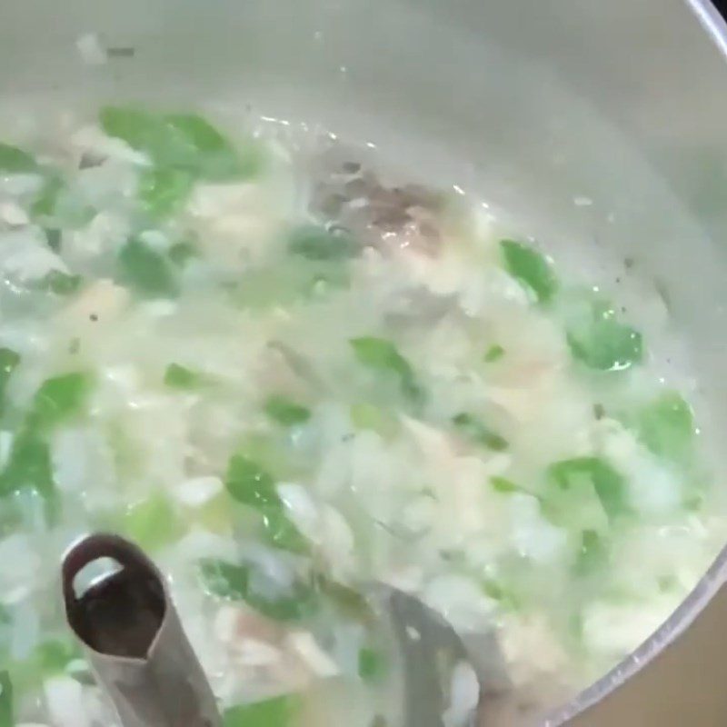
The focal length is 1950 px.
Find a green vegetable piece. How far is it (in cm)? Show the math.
Location: (180, 143)
Endpoints: (100, 115), (258, 170)
Apparent span = √((258 − 100)² + (170 − 115)²) = 167 px
Actual span ≈ 3.7 cm
Depth = focal length × actual span ÷ apparent span = 1950 × 3.7 ÷ 167 = 43.2 cm
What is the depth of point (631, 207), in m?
0.400
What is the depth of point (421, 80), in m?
0.421
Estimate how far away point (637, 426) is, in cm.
39.3
